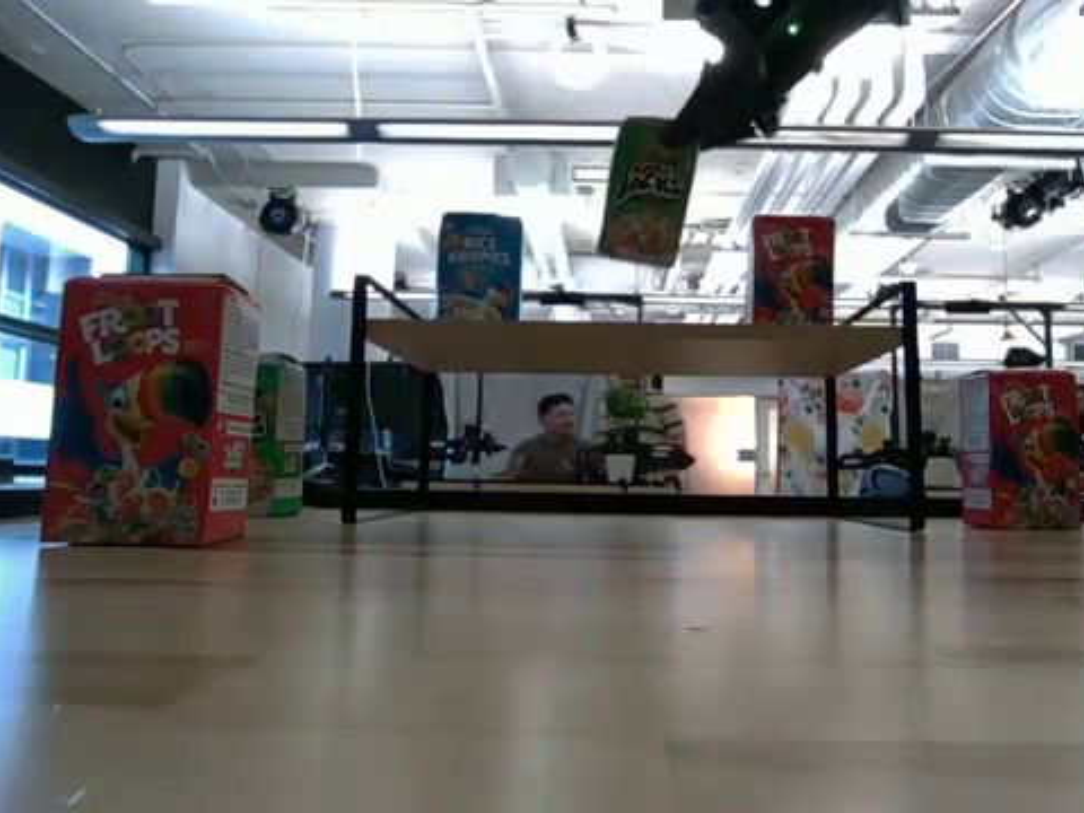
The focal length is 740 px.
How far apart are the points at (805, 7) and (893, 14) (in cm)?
7.2
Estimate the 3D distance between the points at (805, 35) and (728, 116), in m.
0.087
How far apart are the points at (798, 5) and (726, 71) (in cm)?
8.1
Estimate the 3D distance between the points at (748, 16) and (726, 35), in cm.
7.5
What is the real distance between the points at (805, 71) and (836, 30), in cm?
3.7
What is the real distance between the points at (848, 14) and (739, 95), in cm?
11.0
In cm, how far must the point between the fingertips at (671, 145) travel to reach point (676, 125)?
2.9
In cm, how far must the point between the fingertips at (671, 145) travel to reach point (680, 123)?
3.2
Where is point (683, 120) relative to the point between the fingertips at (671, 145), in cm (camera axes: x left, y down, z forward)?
-0.7, -1.0, -3.2
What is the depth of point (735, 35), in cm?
55.1
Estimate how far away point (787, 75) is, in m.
0.616
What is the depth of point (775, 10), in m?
0.610
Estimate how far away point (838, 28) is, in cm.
59.9
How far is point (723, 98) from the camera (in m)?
0.618
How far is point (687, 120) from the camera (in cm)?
63.1
